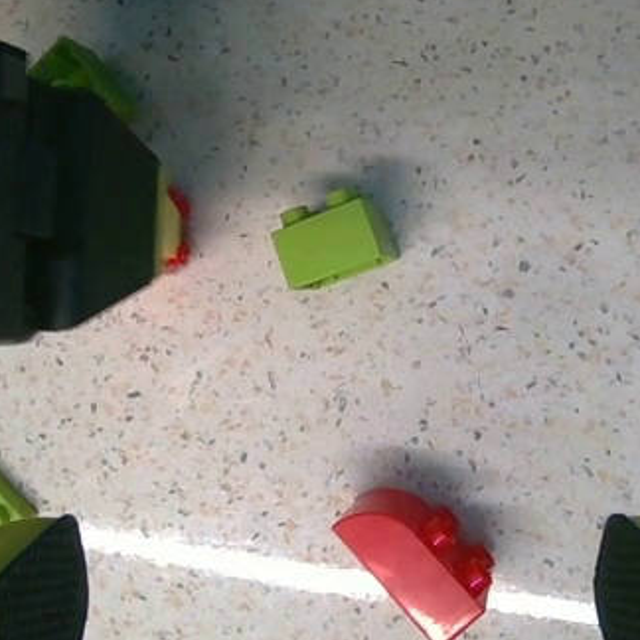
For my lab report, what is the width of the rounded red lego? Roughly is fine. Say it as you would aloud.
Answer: three centimetres
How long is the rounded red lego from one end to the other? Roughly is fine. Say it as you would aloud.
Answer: five centimetres
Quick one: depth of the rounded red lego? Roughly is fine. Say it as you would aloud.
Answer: twenty-three centimetres
